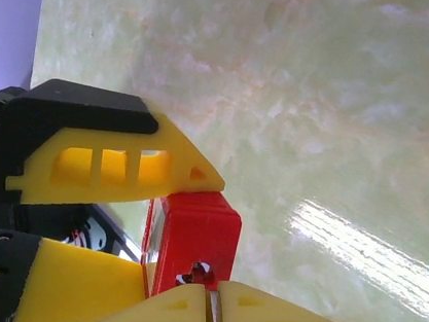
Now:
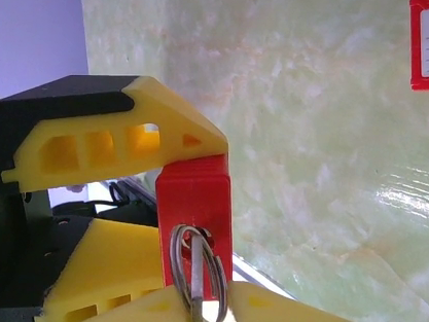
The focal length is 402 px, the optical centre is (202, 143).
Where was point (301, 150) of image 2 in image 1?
[281, 202]
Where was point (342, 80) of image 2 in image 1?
[349, 147]
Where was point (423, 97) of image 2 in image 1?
out of view
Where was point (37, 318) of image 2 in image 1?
moved
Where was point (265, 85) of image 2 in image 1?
[257, 122]
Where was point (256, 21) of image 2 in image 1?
[265, 50]
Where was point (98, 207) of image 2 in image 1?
hidden
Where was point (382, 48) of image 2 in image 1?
[406, 131]
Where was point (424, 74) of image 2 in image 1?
out of view
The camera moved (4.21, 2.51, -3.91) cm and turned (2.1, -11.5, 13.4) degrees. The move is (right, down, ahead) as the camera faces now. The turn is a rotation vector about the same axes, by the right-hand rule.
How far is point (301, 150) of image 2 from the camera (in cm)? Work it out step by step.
Match in image 1: (281, 202)
Lens distortion: small
With the camera's turn undone = (281, 202) rotated by (-2.1, 11.5, -13.4) degrees = (384, 190)
Disparity in x = 384 − 301 = 83 px
Pixels from centre = 384 − 202 = 182 px
Depth = (focal length × move right − pixels from centre × move ahead) / disparity = (402 × 4.21 − 182 × (-3.91)) / 83 = (1692.42 − (-711.62)) / 83 = 2404.04 / 83 = 29.0 cm
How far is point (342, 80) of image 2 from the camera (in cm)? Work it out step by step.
Match in image 1: (349, 147)
Lens distortion: small
With the camera's turn undone = (349, 147) rotated by (-2.1, 11.5, -13.4) degrees = (447, 115)
Disparity in x = 447 − 342 = 105 px
Pixels from centre = 447 − 202 = 245 px
Depth = (focal length × move right − pixels from centre × move ahead) / disparity = (402 × 4.21 − 245 × (-3.91)) / 105 = (1692.42 − (-957.95)) / 105 = 2650.37 / 105 = 25.2 cm
